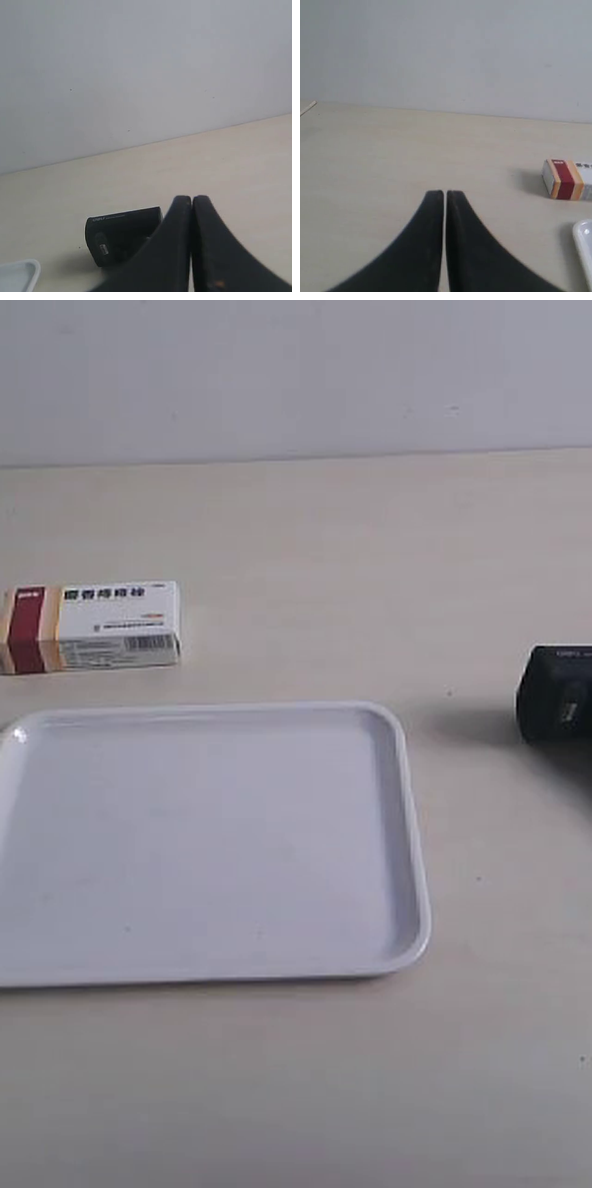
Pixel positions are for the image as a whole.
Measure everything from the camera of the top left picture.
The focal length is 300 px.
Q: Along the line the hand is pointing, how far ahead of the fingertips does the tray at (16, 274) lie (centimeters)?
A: That'd be 21.6 centimeters.
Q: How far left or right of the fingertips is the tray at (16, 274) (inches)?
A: Looks like 9.1 inches to the left.
